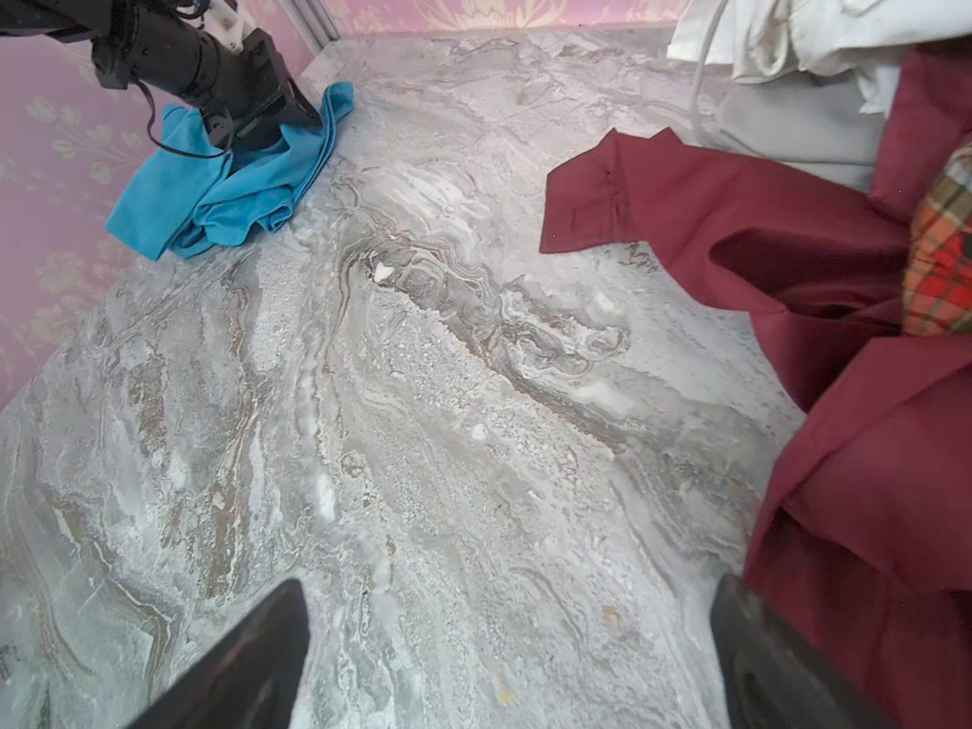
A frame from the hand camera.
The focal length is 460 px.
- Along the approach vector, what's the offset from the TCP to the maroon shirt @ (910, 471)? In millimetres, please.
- 58 millimetres forward.
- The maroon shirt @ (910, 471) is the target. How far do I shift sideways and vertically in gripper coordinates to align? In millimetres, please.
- To line the gripper up with the maroon shirt @ (910, 471) in its own frame, it should move 140 millimetres right and 21 millimetres down.
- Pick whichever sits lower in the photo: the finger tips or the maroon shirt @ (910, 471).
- In the photo, the finger tips appear lower than the maroon shirt @ (910, 471).
